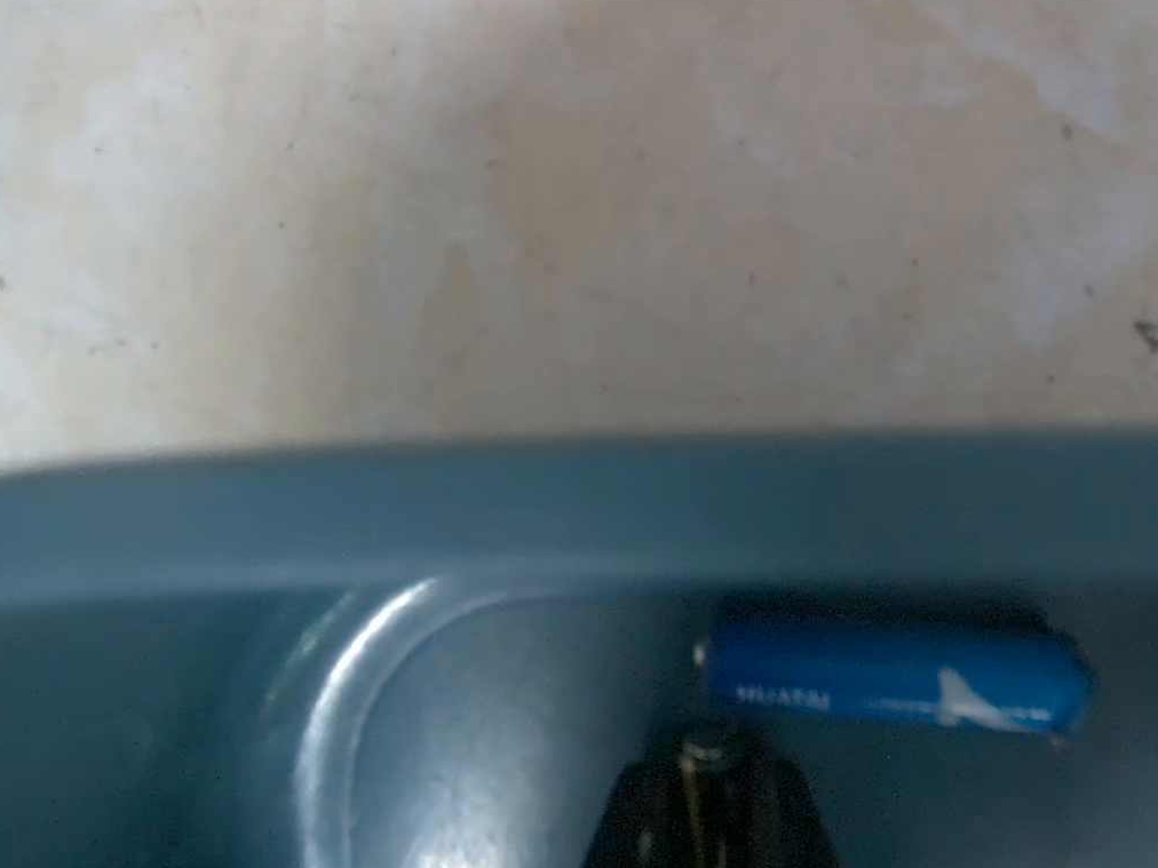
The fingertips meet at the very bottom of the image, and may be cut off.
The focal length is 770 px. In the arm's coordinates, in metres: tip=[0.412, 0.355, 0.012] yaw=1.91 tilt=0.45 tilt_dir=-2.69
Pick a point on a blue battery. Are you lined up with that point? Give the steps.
Blue battery: at (891, 681)
Going straight down, the gripper lands at: (713, 819)
Offset right in the picture ≈ 0.019 m
Offset up in the picture ≈ 0.020 m
Picture right, in the arm's axes = (cos(yaw), sin(yaw)) = (cos(1.91), sin(1.91)) = (-0.333, 0.943)
Picture up, in the arm's axes = (-sin(yaw), cos(yaw)) = (-0.943, -0.333)
Move = offset right × picture right + offset up × picture up = 0.019 × (-0.333, 0.943) + 0.020 × (-0.943, -0.333) = (-0.025, 0.011) m
Target = tip + move = (0.412, 0.355) + (-0.025, 0.011) = (0.387, 0.366) m
Distance to move = √((-0.025)² + 0.011²) = 0.027 m
Lined up (within 0.02 m)? 0.027 ≥ 0.02, so no
